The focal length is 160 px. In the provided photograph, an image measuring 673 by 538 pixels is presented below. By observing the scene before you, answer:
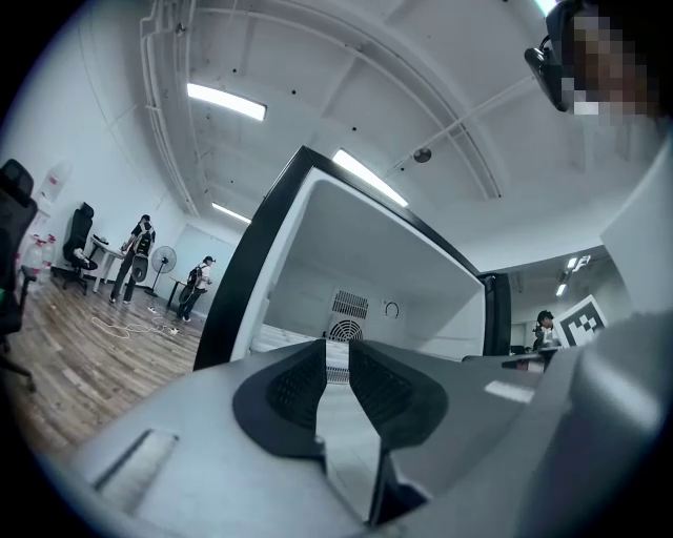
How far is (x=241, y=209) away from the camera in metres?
3.37

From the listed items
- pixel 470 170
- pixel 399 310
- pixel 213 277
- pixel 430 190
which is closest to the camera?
pixel 399 310

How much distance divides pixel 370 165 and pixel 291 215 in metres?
2.39

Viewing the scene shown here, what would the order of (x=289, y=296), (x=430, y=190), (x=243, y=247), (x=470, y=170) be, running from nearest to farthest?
(x=243, y=247) → (x=289, y=296) → (x=470, y=170) → (x=430, y=190)

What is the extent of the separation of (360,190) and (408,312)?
13.83 inches

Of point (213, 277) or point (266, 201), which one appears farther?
point (213, 277)

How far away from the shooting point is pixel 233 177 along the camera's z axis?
249.7 centimetres

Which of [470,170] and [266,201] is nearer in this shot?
[266,201]

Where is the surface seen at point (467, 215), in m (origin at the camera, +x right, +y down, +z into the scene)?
(1.984, -0.772, 1.978)

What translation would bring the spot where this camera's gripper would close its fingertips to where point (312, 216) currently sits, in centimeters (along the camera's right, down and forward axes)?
(-3.6, -10.9, 6.3)

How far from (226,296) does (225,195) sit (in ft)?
13.66

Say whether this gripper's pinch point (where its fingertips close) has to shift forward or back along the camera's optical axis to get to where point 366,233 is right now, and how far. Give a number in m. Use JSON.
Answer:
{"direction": "forward", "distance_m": 0.075}

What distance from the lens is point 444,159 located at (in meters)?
1.59

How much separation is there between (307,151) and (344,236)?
0.346 feet

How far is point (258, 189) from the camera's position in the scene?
2.74 metres

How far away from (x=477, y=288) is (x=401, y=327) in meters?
0.21

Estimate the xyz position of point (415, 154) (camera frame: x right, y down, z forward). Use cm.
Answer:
(73.1, -104.6, 122.2)

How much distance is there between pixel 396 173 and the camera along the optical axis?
2006 millimetres

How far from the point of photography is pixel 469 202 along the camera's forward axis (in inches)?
77.52

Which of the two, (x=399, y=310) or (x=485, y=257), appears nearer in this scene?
(x=399, y=310)

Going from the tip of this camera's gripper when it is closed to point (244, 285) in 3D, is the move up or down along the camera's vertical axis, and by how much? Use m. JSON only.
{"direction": "up", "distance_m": 0.042}

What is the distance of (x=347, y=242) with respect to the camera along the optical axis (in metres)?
0.21

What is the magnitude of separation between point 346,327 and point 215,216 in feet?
15.50

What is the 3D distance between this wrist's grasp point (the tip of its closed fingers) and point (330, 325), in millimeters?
209

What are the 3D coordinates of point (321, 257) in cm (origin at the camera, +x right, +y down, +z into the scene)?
(-2.9, -1.4, 26.9)

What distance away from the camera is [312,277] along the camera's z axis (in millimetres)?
312

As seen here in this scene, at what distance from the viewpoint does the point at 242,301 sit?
0.280ft
